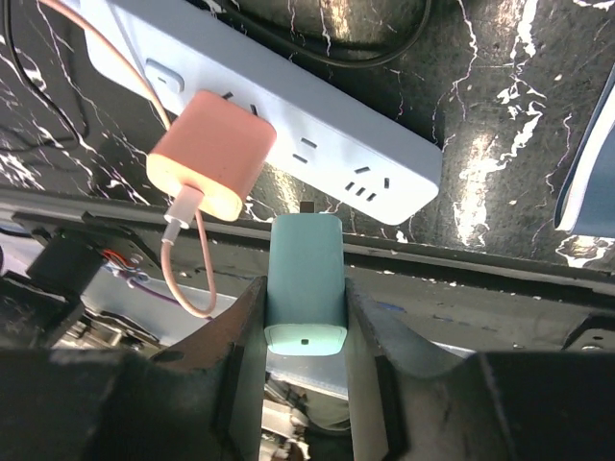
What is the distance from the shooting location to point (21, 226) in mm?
476

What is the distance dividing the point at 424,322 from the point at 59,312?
419mm

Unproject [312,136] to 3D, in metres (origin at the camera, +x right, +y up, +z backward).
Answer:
(0.001, 0.045, -0.172)

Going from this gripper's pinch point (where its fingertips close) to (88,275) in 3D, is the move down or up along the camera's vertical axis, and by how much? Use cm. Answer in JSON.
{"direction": "down", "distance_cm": 2.8}

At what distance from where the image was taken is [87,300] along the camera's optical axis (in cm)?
76.8

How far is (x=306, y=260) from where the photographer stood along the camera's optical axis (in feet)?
0.42

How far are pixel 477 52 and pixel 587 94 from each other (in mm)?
46

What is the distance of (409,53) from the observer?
15.4cm

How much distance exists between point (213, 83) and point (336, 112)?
5.5 centimetres

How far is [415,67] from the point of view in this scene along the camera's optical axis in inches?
6.22

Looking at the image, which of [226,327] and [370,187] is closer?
[226,327]

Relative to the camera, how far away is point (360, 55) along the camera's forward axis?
161 millimetres

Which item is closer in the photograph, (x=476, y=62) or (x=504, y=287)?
(x=476, y=62)

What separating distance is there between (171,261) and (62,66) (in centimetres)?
24.3

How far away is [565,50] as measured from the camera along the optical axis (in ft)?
0.44

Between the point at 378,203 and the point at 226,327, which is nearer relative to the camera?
the point at 226,327

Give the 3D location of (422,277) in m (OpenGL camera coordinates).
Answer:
(0.086, -0.033, -0.292)

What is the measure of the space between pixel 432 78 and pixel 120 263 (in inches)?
17.02

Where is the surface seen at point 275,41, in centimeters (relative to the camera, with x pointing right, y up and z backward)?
(-1.6, 8.6, -16.8)

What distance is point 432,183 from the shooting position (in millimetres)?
172

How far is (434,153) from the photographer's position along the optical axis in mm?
182

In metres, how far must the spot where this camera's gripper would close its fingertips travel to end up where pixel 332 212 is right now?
0.12

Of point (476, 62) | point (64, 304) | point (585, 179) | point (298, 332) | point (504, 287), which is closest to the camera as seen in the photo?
point (298, 332)

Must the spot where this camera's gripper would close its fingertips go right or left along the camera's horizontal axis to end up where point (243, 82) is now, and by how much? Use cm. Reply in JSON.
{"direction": "left", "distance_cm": 2.7}

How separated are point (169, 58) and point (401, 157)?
0.11 metres

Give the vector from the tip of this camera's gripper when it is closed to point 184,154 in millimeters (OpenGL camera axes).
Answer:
(-48, 51, 0)

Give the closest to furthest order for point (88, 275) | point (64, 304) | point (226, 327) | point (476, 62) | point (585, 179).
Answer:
point (226, 327), point (476, 62), point (585, 179), point (64, 304), point (88, 275)
